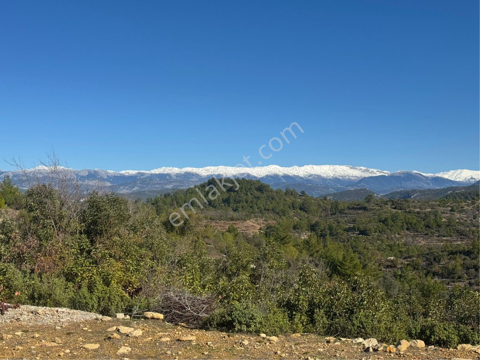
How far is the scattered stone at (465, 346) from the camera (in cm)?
904.7
